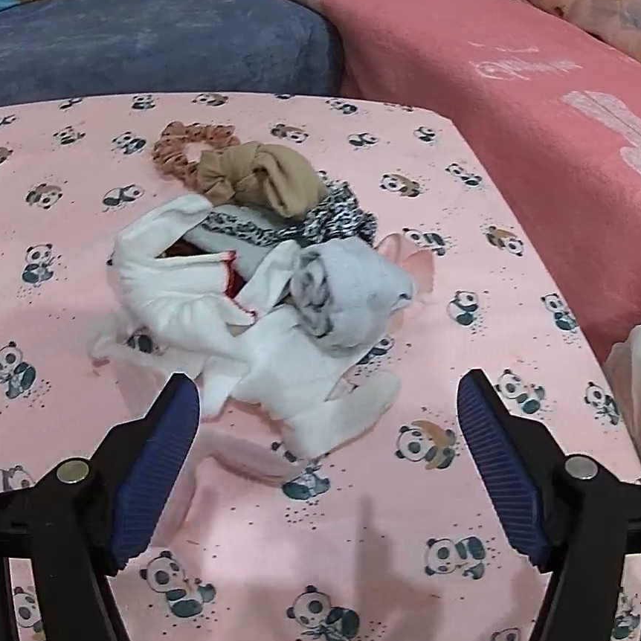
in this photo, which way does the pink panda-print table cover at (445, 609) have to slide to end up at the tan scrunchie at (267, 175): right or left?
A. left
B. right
A

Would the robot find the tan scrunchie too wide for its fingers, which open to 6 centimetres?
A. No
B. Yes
A

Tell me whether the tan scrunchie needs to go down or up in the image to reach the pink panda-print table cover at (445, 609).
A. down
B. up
A

